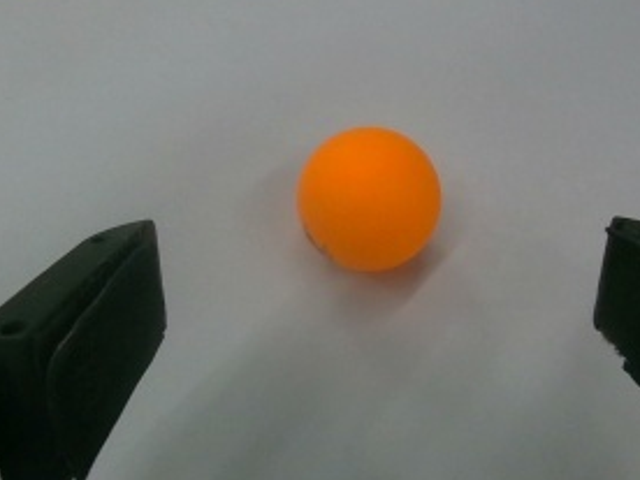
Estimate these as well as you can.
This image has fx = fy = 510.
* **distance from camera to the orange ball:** 12.6 cm
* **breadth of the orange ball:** 3.7 cm
